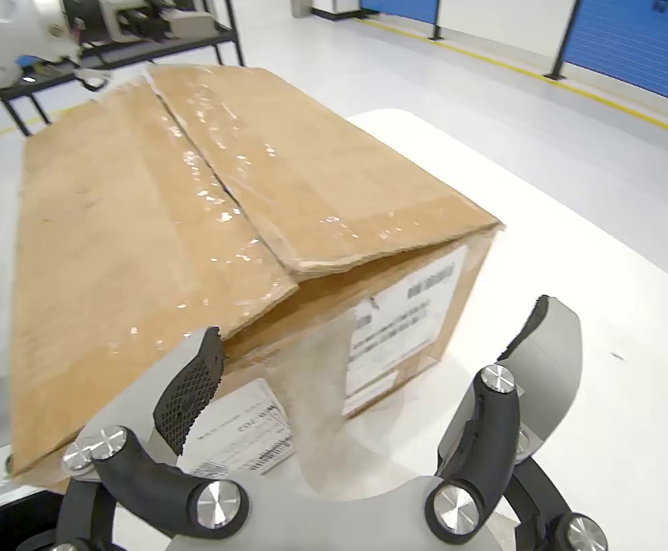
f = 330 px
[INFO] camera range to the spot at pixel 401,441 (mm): 248
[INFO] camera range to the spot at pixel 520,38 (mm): 2550
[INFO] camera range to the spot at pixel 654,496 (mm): 206
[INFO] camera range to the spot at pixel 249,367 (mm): 141
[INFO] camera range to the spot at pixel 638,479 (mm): 215
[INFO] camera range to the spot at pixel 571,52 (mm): 2286
